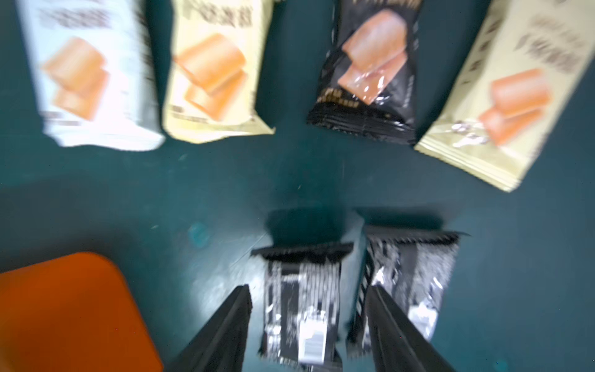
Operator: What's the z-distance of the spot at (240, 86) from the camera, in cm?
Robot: 9.3 centimetres
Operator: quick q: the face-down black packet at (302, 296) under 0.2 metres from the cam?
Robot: Yes
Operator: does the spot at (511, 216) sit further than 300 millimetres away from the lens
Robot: No
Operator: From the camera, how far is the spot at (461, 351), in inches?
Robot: 5.4 inches
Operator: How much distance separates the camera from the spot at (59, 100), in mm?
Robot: 98 millimetres
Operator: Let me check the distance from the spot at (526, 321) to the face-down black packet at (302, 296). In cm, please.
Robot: 15.0 centimetres
